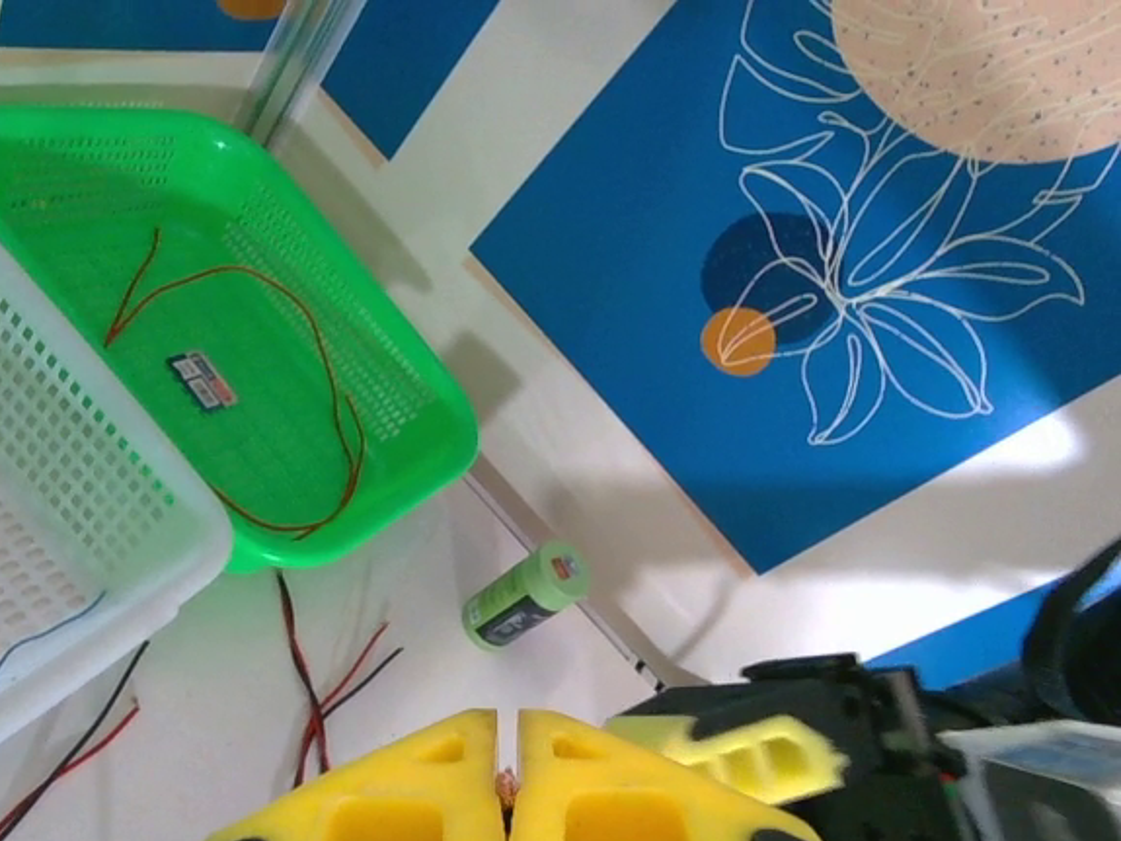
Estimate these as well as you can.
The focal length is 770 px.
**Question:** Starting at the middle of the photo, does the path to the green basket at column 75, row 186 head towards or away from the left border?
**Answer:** towards

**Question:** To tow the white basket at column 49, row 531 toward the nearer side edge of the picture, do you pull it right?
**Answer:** no

